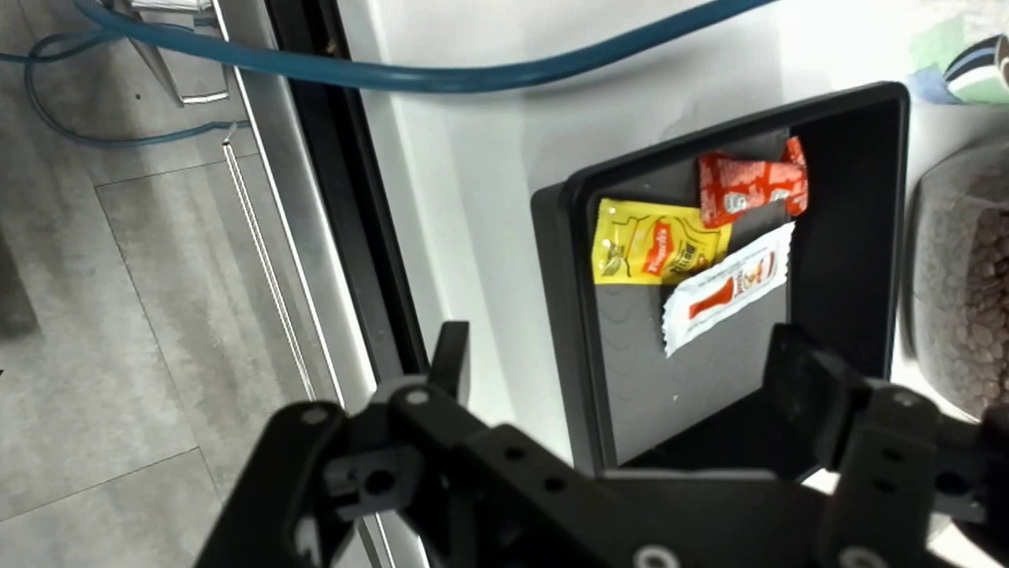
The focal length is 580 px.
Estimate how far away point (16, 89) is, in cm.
83.1
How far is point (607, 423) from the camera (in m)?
0.206
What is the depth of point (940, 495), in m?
0.112
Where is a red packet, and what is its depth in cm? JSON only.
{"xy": [744, 184], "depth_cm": 25.5}
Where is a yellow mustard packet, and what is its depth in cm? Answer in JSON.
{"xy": [657, 247], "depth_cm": 24.9}
